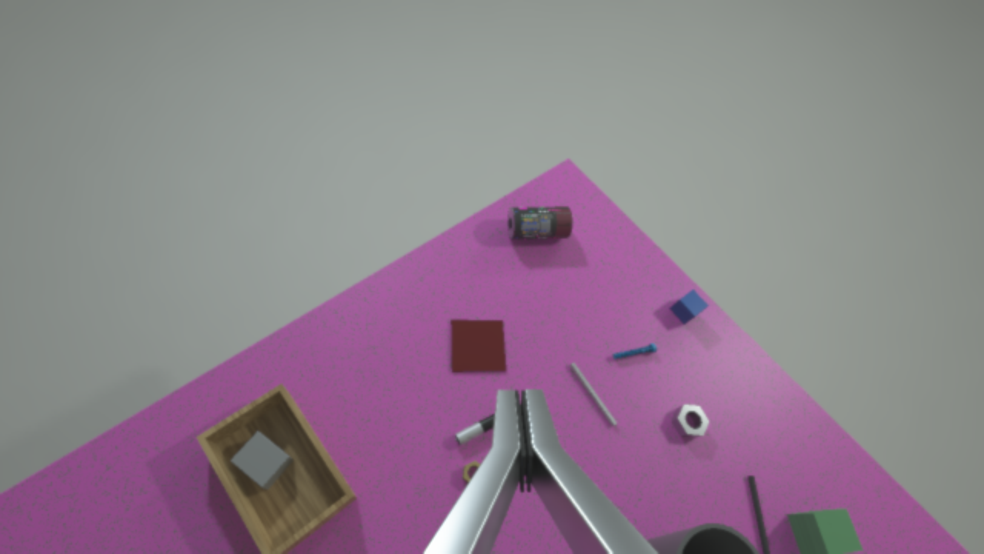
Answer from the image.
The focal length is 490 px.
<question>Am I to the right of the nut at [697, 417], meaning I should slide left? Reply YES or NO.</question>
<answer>NO</answer>
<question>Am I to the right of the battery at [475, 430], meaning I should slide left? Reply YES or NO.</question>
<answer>YES</answer>
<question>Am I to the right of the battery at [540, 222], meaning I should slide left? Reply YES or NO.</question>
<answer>NO</answer>
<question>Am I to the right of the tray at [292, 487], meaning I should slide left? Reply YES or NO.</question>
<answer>YES</answer>
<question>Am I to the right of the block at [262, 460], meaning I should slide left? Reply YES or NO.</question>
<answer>YES</answer>
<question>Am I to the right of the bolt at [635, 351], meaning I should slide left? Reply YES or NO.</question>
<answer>NO</answer>
